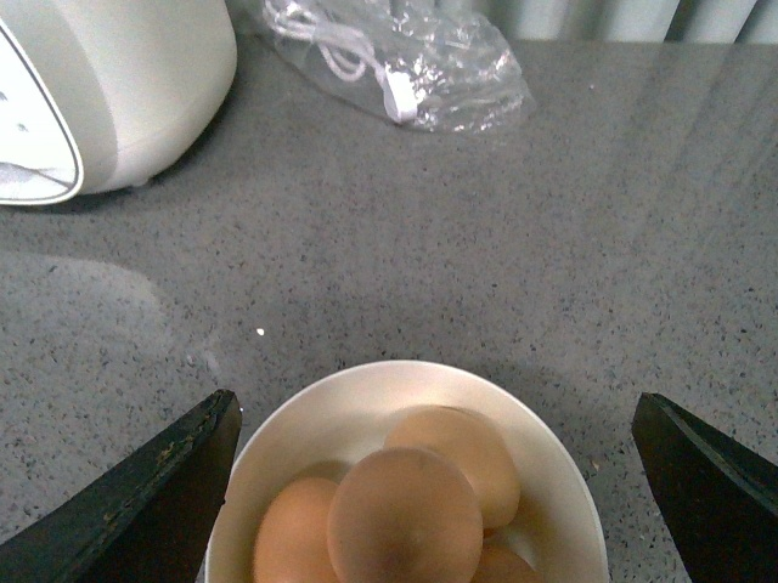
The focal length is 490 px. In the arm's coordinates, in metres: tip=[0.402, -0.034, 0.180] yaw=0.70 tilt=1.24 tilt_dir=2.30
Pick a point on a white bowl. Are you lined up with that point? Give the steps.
White bowl: pixel (338, 419)
Where the gripper would land if lowered vertically: (427, 461)
Error right in the image: about -0.031 m
Error up in the image: about 0.034 m
Image right, in the arm's axes = (cos(yaw), sin(yaw)) = (cos(0.70), sin(0.70)) = (0.765, 0.644)
Image up, in the arm's axes = (-sin(yaw), cos(yaw)) = (-0.644, 0.765)
Move = error right * image right + error up * image up = -0.031 * (0.765, 0.644) + 0.034 * (-0.644, 0.765) = (-0.046, 0.006) m
Goal = tip + move = (0.402, -0.034) + (-0.046, 0.006) = (0.356, -0.028) m
Length of the move = sqrt((-0.046)^2 + 0.006^2) = 0.046 m
Lined up (within 0.02 m)? 0.046 >= 0.02, so no
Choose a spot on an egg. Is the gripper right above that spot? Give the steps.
Egg: pixel (406, 525)
Where the gripper would land if lowered vertically: (427, 461)
Error right in the image: about -0.005 m
Error up in the image: about -0.015 m
Image right, in the arm's axes = (cos(yaw), sin(yaw)) = (cos(0.70), sin(0.70)) = (0.765, 0.644)
Image up, in the arm's axes = (-sin(yaw), cos(yaw)) = (-0.644, 0.765)
Move = error right * image right + error up * image up = -0.005 * (0.765, 0.644) + (-0.015) * (-0.644, 0.765) = (0.006, -0.015) m
Goal = tip + move = (0.402, -0.034) + (0.006, -0.015) = (0.408, -0.049) m
Length of the move = sqrt(0.006^2 + (-0.015)^2) = 0.016 m
Lined up (within 0.02 m)? 0.016 < 0.02, so yes
